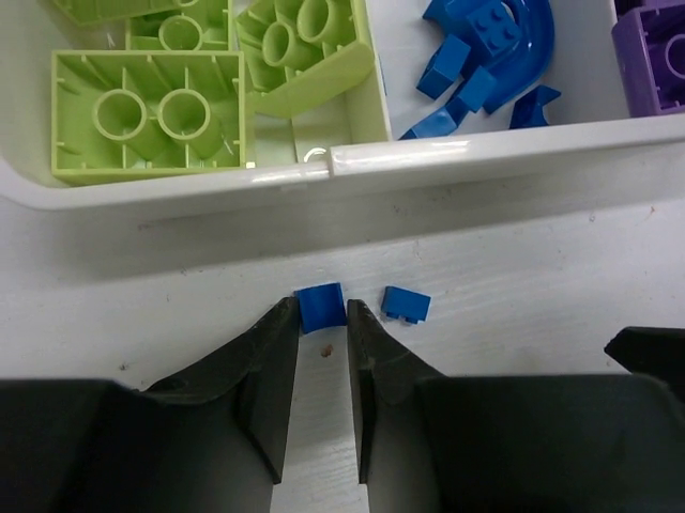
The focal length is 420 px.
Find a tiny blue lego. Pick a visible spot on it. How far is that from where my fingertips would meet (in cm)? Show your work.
Where the fingertips would meet: at (328, 308), depth ≈ 14.9 cm
Tiny blue lego: at (322, 304), depth ≈ 15.2 cm
Ahead = object depth - fingertip depth = 15.2 - 14.9 = 0.3 cm
Right of the fingertips ≈ -0.2 cm
Down from the fingertips ≈ -0.1 cm
Total distance = √(ahead² + right² + down²) = √(0.3² + (-0.2)² + (-0.1)²) = 0.4 cm
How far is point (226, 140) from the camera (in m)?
0.109
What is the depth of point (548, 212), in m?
0.179
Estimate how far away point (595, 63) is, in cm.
14.2
